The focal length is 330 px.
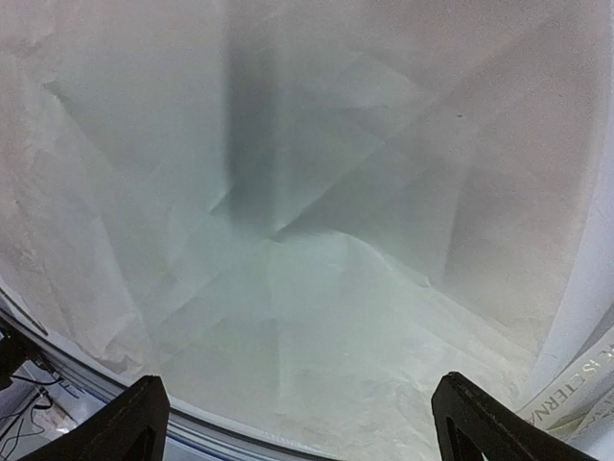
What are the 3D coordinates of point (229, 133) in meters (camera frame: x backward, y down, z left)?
(-0.137, -0.042, 0.030)

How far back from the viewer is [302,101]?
12.1cm

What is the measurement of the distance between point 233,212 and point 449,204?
0.098m

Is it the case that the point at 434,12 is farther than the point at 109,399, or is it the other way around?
the point at 109,399

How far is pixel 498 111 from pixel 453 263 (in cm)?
6.7

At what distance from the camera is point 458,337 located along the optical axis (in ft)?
0.504

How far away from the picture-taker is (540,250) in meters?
0.117

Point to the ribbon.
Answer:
(587,387)

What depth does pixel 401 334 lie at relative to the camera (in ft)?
0.537

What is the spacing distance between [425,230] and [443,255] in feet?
0.049

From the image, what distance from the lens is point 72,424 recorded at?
2.181ft

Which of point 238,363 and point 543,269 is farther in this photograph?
point 238,363

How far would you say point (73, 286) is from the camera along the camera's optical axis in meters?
0.262

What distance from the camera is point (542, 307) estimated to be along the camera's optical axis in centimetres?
12.9

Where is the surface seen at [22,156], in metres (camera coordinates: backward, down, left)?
(-0.197, -0.061, 0.224)

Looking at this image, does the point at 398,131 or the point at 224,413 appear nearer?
the point at 398,131

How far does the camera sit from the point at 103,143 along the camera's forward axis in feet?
0.532

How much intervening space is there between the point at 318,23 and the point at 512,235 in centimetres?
11.4
